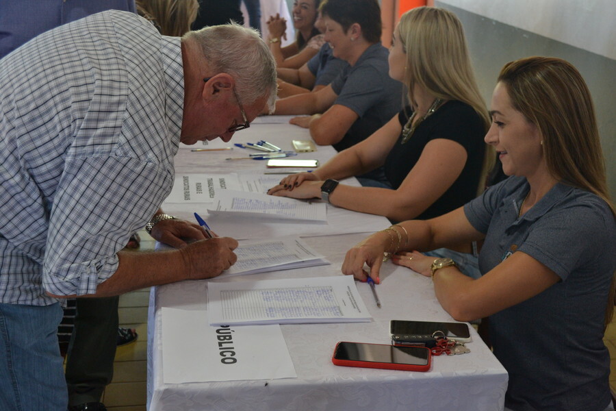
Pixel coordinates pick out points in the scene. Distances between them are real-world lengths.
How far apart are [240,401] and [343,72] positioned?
2654 millimetres

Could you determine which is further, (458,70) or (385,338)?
(458,70)

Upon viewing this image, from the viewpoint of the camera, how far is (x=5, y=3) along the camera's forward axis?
81.5 inches

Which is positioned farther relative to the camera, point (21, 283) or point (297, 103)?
point (297, 103)

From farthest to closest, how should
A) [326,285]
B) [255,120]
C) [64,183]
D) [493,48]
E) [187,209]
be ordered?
1. [493,48]
2. [255,120]
3. [187,209]
4. [326,285]
5. [64,183]

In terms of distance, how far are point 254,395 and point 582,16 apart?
8.30 feet

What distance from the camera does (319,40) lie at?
493 centimetres

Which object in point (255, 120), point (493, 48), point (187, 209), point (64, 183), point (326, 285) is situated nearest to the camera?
point (64, 183)

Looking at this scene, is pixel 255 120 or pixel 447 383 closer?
pixel 447 383

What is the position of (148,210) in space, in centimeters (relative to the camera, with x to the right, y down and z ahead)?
(-30, 1, 119)

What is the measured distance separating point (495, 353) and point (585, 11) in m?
1.93

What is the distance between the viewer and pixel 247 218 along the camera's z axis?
1.90 metres

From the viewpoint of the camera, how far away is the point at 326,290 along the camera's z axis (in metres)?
1.44

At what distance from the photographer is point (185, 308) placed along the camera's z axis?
1340 mm

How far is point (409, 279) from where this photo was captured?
1545 millimetres

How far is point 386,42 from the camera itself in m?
6.20

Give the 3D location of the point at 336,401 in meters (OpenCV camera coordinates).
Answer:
(0.05, 0.35, 1.12)

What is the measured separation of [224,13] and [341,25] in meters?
2.03

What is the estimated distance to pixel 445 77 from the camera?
2209mm

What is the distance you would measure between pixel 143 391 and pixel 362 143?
1.28 m

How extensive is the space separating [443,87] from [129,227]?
4.54 ft

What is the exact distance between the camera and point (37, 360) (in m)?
1.34

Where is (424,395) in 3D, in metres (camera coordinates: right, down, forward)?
(0.21, 0.35, 1.15)
